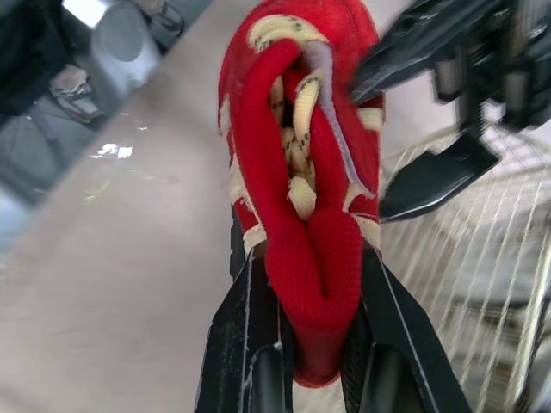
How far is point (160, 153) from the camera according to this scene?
24.3 cm

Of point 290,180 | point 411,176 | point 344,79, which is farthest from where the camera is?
point 411,176

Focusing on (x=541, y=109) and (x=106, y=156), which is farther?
(x=106, y=156)

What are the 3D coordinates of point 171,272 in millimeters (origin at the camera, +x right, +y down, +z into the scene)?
(-73, 45, 237)

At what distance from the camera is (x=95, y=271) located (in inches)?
8.57

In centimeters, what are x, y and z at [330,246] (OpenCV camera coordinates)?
(1.1, 0.8, 6.6)

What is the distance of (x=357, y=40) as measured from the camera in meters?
0.119

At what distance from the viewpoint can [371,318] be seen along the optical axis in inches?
2.39

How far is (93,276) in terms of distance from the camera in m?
0.217

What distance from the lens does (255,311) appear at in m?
0.062

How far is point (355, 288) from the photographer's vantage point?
0.063m

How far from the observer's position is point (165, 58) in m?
0.254

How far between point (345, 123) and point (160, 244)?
0.184 metres

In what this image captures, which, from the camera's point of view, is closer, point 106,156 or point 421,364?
point 421,364

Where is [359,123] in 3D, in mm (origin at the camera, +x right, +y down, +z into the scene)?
(24, -24, 97)

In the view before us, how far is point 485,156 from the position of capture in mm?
163

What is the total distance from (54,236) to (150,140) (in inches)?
3.46

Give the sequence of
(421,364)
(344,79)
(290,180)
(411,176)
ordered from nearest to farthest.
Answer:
(421,364) < (290,180) < (344,79) < (411,176)

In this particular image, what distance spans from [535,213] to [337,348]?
0.235 m

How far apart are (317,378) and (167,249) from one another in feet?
0.612

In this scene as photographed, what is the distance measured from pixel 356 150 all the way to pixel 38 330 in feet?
0.714
